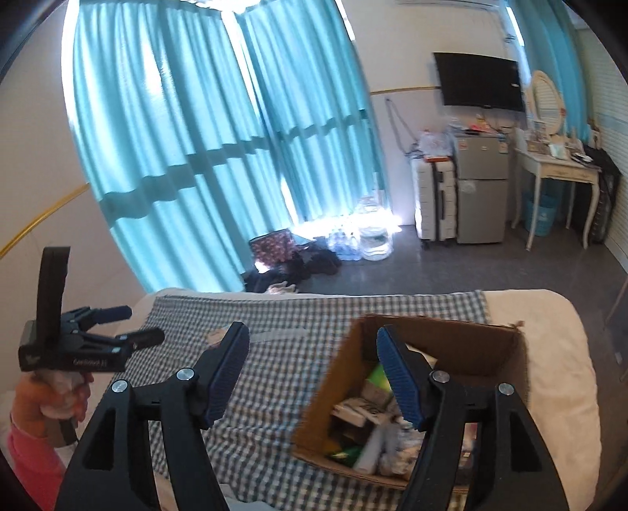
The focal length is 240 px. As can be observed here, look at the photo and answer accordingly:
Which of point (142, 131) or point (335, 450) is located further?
point (142, 131)

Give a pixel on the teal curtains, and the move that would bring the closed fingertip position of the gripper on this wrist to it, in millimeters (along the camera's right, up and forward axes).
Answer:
(219, 129), offset (-645, 950, 1266)

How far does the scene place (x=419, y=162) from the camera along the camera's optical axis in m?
1.34

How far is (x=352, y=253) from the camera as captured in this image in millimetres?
1737

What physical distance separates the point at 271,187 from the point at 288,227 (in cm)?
41.8

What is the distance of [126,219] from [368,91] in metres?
1.77

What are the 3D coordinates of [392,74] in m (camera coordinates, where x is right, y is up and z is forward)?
(0.576, 1.377, 1.300)

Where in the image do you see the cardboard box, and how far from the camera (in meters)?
(463, 346), 0.297 meters

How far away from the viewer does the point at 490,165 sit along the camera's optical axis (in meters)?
1.14

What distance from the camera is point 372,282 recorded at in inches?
59.90

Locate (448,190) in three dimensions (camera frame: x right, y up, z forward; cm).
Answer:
(86.8, 46.9, 133.7)

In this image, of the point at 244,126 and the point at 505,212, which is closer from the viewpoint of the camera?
the point at 505,212

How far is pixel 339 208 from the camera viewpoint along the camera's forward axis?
7.124 ft

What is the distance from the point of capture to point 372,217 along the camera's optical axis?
1551 millimetres

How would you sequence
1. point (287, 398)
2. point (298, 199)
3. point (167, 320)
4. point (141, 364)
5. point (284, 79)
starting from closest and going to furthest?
point (287, 398)
point (141, 364)
point (167, 320)
point (284, 79)
point (298, 199)

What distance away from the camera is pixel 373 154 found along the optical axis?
1.79 m

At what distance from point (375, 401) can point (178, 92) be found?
1679mm

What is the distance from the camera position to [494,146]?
3.498 ft

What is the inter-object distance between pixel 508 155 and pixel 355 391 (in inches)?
64.78

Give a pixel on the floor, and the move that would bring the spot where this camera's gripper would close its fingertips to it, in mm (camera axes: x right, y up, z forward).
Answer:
[366, 276], offset (353, -55, 1454)
